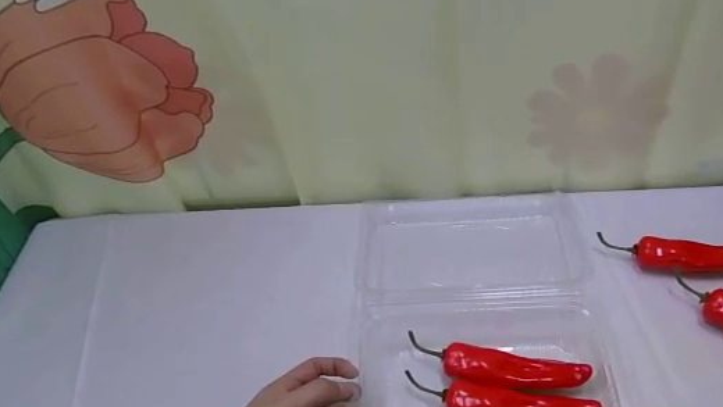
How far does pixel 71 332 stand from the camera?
0.69 metres

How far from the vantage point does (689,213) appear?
2.245 ft

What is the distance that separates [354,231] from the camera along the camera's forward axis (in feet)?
2.33

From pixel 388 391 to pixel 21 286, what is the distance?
44.2 centimetres

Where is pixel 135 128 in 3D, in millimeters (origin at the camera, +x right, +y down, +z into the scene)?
(-240, -87, 728)

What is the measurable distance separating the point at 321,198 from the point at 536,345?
12.65 inches

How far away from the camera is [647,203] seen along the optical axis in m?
0.70

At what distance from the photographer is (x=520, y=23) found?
0.61m

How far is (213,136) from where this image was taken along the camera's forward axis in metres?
0.75

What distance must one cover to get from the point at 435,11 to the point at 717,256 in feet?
1.22

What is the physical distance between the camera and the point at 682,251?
1.999ft

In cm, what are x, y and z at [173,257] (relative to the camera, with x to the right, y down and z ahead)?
(-20.6, 6.7, 73.4)

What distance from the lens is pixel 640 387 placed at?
54.9cm

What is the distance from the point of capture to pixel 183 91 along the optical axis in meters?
0.71

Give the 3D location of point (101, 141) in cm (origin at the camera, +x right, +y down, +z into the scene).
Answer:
(-27.0, -6.9, 71.2)

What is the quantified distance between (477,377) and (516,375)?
0.03 metres
